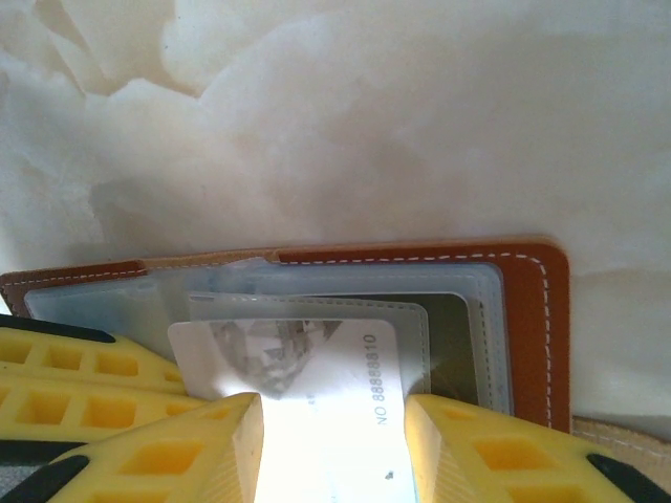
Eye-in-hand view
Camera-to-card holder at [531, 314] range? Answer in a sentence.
By my estimate, the card holder at [531, 314] is 0.077 meters from the camera.
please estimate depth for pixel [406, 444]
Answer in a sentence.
The camera sees pixel [406, 444] at a depth of 0.096 meters.
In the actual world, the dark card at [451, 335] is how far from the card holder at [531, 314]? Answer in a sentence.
Measured point to point, the dark card at [451, 335] and the card holder at [531, 314] are 0.015 meters apart.
